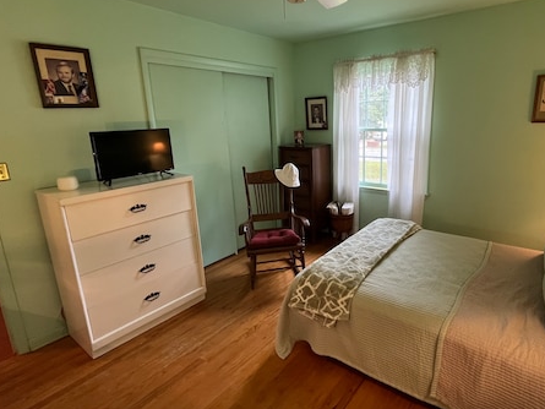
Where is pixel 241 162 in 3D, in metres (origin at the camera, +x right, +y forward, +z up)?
(-0.31, 3.60, 0.50)

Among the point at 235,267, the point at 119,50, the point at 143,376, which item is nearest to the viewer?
the point at 143,376

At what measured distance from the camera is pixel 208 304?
2.74 m

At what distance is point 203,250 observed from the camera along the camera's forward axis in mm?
3382

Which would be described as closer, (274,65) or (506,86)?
(506,86)

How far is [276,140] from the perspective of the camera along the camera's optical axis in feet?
12.5

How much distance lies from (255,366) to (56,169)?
189 centimetres

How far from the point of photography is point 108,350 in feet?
7.60

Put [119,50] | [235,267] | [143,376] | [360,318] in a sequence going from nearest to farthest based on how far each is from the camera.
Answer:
[360,318] → [143,376] → [119,50] → [235,267]

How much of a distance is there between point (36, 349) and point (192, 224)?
128 cm

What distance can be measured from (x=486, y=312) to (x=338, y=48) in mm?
3048

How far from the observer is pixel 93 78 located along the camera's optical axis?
240 centimetres

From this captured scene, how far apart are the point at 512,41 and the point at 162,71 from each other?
9.97ft

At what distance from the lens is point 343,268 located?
6.25 ft

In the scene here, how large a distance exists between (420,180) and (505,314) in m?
1.86

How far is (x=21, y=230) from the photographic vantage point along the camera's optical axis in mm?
2279

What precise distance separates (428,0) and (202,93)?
2.18 m

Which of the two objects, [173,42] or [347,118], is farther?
[347,118]

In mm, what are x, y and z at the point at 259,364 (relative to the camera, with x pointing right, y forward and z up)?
(-57, 2030, -1010)

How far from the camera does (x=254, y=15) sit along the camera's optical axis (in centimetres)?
271

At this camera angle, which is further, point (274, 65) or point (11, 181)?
point (274, 65)

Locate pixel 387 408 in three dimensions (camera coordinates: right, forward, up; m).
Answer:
(0.63, 1.60, -1.08)

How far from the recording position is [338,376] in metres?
1.85
